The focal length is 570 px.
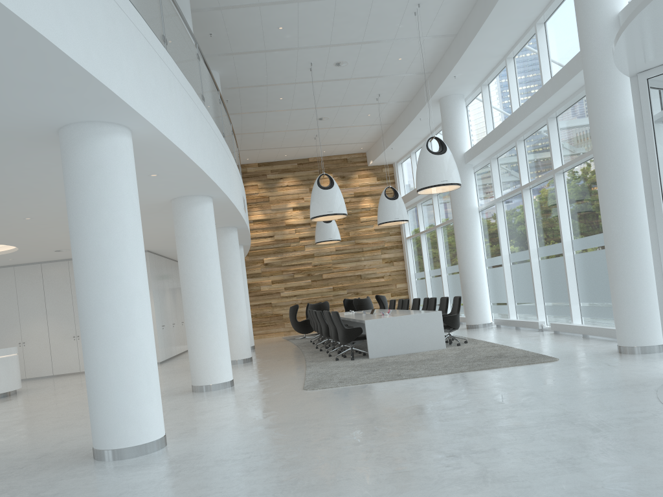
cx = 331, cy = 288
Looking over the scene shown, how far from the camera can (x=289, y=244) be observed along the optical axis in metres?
22.0

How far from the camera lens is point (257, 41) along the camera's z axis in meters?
11.9

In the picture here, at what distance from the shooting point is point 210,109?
9.07 metres

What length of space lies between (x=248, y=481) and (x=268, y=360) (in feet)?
29.4

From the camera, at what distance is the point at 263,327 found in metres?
21.9

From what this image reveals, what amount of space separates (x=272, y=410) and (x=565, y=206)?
746 centimetres

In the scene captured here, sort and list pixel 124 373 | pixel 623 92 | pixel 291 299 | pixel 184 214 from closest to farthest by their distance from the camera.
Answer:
pixel 124 373 → pixel 623 92 → pixel 184 214 → pixel 291 299

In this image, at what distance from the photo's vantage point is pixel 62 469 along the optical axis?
5101 mm

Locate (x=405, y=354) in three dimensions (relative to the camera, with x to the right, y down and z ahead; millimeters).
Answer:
(1383, 1245, 10715)

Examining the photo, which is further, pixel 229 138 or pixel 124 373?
pixel 229 138

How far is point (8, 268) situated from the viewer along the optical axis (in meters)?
15.3

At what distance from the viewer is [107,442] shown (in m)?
5.21

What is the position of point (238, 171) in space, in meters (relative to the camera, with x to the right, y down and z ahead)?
(-1.97, -2.49, 12.18)

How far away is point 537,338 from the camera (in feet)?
35.9

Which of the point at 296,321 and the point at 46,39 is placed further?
the point at 296,321

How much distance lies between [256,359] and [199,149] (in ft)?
22.9

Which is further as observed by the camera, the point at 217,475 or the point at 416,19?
the point at 416,19

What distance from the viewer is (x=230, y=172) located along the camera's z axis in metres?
10.3

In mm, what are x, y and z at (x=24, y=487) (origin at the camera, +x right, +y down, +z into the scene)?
(-2480, 1614, 4646)

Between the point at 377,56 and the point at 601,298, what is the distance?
7.42m

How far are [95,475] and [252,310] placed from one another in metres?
17.1

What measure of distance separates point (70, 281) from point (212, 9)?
8.45 m

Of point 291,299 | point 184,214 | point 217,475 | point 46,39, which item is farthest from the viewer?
point 291,299
